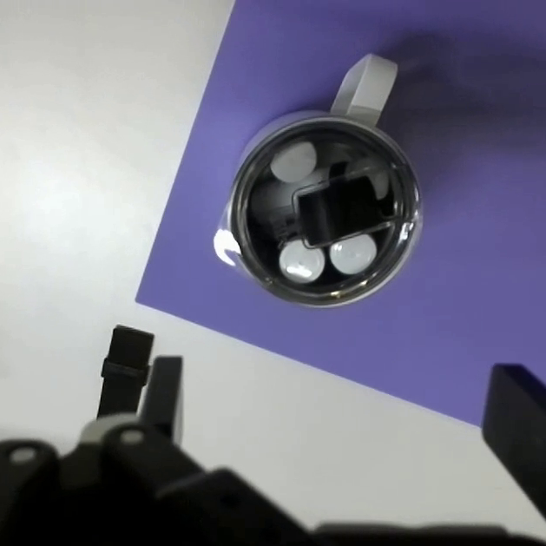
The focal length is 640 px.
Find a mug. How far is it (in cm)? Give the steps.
Location: (319, 231)
Endpoints: (295, 302), (375, 56)
Size in pixels = sqrt((375 - 295)^2 + (302 - 56)^2) = 259 px
True size: about 11.5 cm
Distance from the camera = focal length * true size / size in pixels = 640 * 11.5 / 259 = 28.4 cm
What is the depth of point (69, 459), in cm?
12.0
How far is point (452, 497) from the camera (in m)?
0.446
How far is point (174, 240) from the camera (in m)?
0.391
